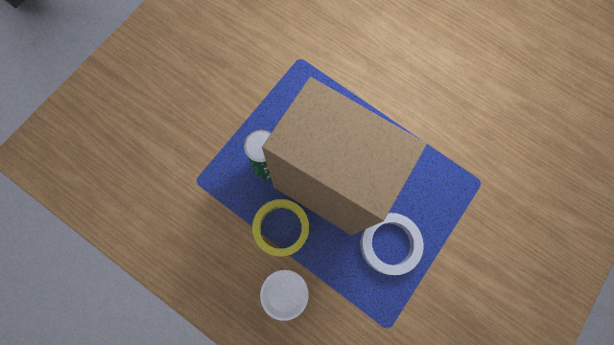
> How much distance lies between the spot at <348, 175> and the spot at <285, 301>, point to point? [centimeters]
31.2
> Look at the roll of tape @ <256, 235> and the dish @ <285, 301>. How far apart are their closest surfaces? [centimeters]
2.4
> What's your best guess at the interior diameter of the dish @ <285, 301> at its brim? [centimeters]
7.5
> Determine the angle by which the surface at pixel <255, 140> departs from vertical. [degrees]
89
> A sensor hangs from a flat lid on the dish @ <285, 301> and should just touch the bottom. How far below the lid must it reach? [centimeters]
1.2
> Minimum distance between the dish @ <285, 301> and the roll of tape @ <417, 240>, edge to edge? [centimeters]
11.6
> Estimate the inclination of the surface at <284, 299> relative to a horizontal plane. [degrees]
0
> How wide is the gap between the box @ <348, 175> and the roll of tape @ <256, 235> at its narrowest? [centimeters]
0.7
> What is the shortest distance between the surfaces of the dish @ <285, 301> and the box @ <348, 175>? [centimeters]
11.0
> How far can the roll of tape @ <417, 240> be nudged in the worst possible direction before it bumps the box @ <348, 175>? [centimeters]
1.4
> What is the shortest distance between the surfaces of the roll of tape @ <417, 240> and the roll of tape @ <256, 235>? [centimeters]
9.8
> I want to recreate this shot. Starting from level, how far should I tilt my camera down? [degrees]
76
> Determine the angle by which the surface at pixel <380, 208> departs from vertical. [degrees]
90
